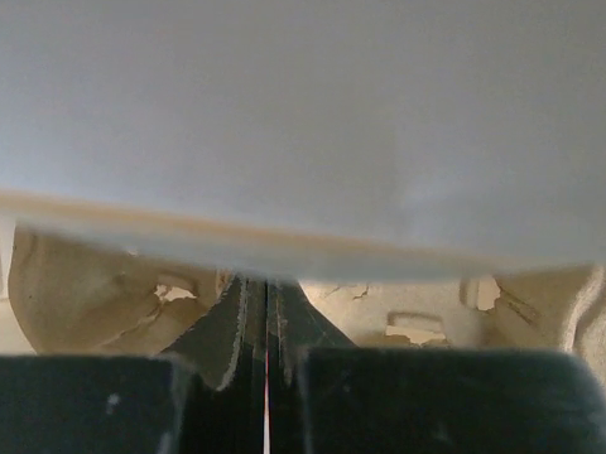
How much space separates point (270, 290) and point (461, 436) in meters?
0.085

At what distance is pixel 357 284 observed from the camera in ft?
0.599

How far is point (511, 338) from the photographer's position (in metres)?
0.171

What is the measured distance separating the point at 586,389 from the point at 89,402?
3.3 centimetres

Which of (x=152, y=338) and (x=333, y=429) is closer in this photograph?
(x=333, y=429)

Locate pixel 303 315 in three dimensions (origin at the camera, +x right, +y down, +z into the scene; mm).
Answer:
(0, 18, 99)

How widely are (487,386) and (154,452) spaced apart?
0.022 m

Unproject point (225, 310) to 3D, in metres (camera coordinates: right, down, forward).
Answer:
(-0.016, 0.017, 0.101)

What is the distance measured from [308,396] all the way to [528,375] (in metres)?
0.015

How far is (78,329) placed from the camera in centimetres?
17.0

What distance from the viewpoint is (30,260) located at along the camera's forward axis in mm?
172

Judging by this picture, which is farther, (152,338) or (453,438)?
(152,338)

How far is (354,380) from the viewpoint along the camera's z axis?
3.4 cm

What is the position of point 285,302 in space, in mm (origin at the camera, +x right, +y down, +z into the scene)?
(-4, 16, 106)

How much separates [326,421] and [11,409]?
20 mm

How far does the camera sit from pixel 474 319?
0.593 ft

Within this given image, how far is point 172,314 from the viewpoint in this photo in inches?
7.37

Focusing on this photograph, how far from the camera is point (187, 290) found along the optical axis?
195 mm

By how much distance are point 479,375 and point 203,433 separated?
0.025 meters

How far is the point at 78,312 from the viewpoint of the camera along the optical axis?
6.81 inches

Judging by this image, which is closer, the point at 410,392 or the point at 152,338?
the point at 410,392
